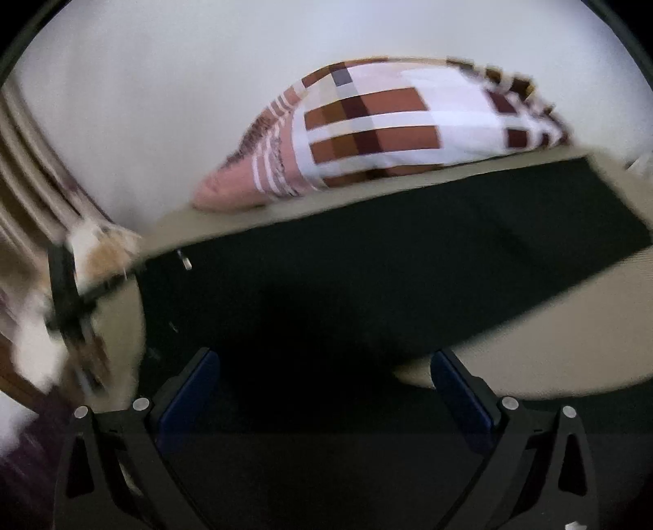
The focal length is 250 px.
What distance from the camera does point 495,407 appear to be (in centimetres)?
6.0

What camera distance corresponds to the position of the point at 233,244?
361 millimetres

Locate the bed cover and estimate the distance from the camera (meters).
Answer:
[531, 359], 0.142 meters

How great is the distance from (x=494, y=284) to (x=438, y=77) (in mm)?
340

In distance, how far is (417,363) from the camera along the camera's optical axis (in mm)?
181

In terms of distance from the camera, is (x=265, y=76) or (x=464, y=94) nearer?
(x=464, y=94)

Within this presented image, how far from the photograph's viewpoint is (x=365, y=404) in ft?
0.58

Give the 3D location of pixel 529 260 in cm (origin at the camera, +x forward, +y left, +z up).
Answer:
(18.8, -20.2, 1.7)

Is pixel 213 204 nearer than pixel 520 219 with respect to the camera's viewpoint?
No

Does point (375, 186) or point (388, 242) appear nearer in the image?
point (388, 242)

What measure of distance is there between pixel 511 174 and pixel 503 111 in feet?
0.38

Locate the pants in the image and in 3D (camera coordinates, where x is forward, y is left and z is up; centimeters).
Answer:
[367, 277], at (24.4, -4.1, 0.0)

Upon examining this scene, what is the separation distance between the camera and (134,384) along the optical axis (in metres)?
0.27

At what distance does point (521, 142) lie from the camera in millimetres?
254

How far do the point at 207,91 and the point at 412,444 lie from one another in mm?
671

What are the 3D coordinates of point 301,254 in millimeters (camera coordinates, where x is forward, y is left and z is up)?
(295, 29, 27)

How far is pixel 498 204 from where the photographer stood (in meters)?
0.24

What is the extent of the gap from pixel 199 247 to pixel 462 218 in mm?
408

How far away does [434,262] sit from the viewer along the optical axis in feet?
0.75

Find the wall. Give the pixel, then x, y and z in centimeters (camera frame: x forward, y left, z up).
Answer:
(163, 102), at (39.6, 39.6, 42.6)
